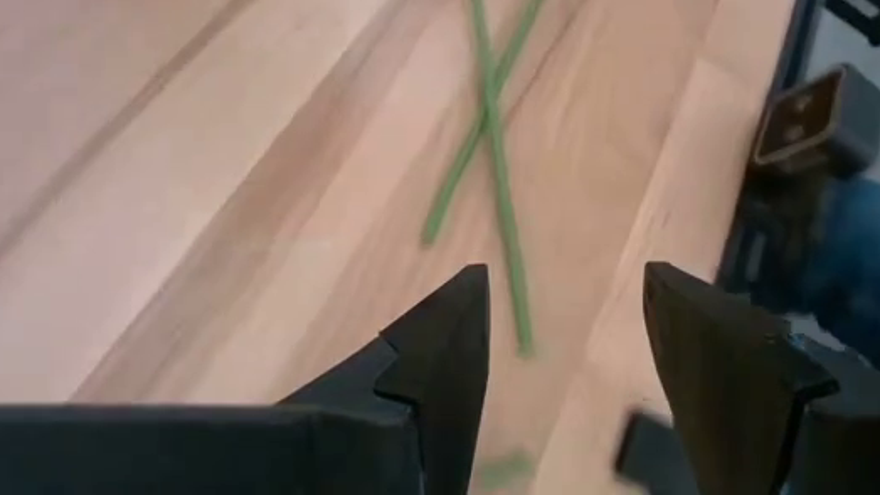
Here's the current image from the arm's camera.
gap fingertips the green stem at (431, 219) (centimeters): 11.4
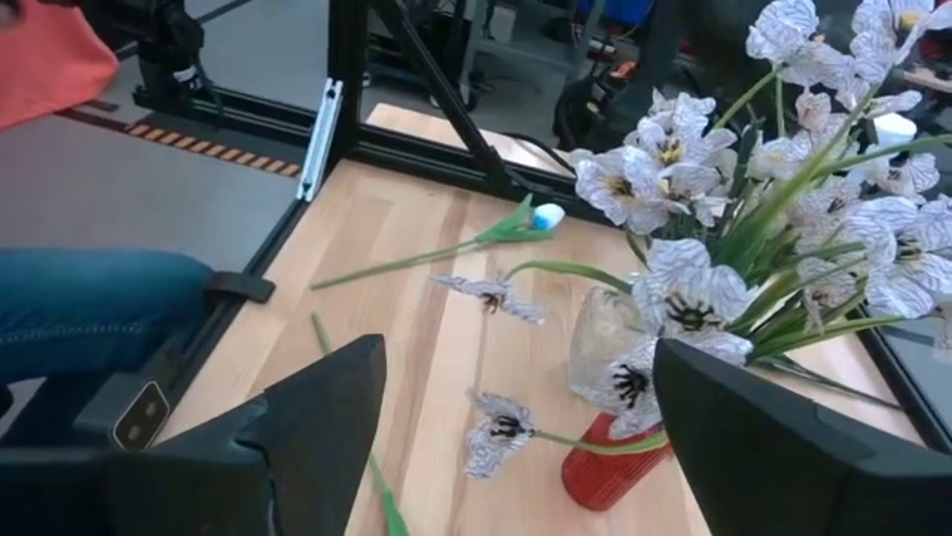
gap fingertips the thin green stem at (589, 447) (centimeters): 26.9
